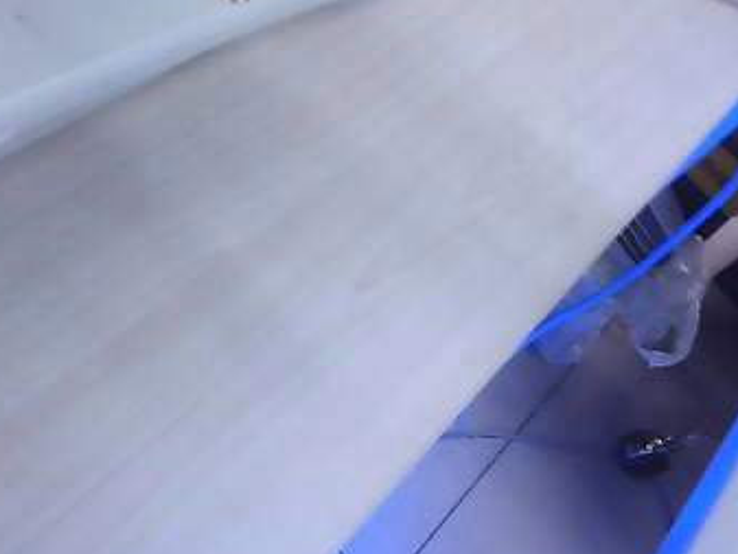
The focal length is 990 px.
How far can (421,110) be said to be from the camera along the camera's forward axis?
42.9 centimetres

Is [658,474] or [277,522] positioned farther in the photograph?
[658,474]

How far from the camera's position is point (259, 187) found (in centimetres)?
36.8

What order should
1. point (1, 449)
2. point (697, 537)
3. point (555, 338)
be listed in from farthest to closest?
point (555, 338)
point (697, 537)
point (1, 449)

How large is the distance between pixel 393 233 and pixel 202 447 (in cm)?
12.3

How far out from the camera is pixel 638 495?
1.330m

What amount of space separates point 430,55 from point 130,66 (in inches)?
7.25

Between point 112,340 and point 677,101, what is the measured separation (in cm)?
33.3

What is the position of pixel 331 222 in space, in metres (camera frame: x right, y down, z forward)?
(-0.014, -0.021, 0.376)

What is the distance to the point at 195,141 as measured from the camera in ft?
1.198

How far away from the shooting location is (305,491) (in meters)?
0.314

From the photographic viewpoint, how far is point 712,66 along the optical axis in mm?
548

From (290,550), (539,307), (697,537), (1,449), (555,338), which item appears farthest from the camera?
(555,338)

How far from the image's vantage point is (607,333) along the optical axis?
1.456 m

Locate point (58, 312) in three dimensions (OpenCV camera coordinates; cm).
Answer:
(-9.8, 1.1, 30.7)

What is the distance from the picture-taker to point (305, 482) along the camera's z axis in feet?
1.038

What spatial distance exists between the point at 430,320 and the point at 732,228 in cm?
121.5

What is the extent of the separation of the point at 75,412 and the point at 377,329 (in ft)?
0.377

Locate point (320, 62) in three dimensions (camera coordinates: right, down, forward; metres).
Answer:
(-0.020, -0.090, 0.416)

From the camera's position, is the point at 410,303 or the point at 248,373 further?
the point at 410,303

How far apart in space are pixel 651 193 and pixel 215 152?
215 mm

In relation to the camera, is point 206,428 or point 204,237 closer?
point 206,428

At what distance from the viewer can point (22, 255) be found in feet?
1.022
